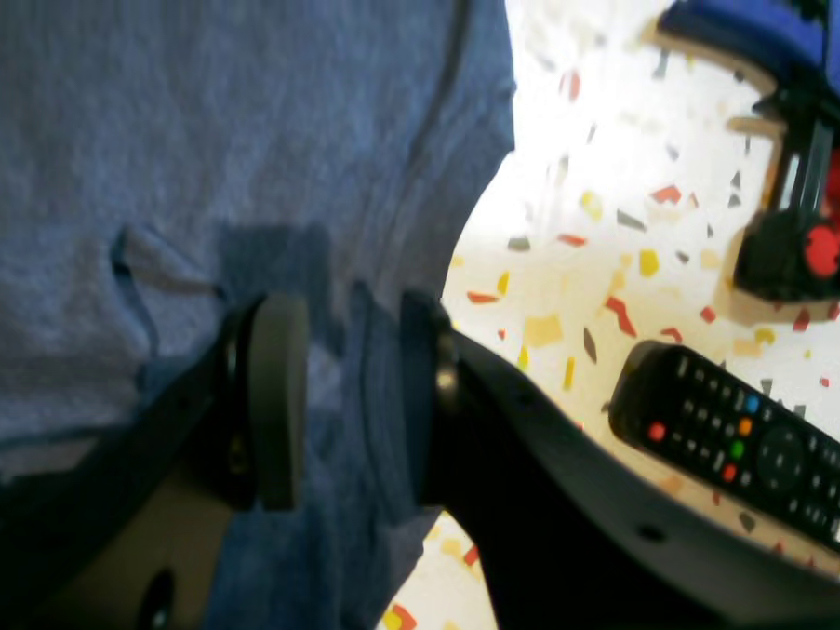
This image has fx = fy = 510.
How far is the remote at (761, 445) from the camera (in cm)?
22.5
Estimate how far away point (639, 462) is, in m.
0.222
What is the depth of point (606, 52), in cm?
22.1
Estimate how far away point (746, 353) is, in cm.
24.1
